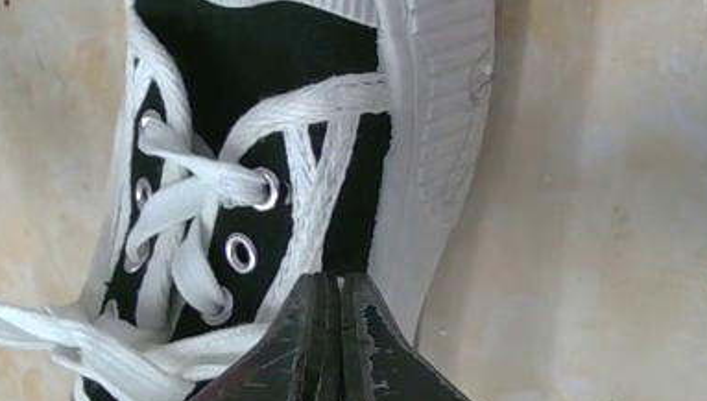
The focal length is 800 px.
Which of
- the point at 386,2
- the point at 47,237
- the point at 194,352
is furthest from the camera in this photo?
the point at 47,237

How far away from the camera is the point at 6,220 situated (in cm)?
33.3

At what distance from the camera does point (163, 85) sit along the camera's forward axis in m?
0.176

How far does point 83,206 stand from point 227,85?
147mm

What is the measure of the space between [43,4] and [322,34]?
6.45 inches

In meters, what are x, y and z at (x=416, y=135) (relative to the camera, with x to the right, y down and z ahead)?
(0.012, -0.013, 0.154)

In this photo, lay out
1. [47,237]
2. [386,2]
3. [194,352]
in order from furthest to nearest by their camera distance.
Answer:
1. [47,237]
2. [194,352]
3. [386,2]

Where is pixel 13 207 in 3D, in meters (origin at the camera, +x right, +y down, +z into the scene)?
(-0.138, 0.003, 0.326)

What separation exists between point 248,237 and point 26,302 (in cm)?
21.6

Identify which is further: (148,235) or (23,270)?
(23,270)

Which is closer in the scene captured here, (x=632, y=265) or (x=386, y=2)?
(x=386, y=2)

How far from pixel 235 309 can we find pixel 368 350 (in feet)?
0.240

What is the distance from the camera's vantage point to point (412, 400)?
87mm

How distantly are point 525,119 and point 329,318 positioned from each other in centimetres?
8.4

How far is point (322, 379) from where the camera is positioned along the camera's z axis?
3.81 inches

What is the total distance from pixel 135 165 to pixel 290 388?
4.30 inches

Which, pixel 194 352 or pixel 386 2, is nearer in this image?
pixel 386 2

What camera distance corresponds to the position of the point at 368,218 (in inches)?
6.23

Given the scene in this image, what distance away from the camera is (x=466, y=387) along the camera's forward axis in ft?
0.699

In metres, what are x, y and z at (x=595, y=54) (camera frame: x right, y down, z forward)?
(0.051, -0.031, 0.166)

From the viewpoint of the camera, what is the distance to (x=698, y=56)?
6.08 inches

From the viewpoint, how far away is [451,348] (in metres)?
0.212

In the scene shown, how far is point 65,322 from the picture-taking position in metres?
0.182
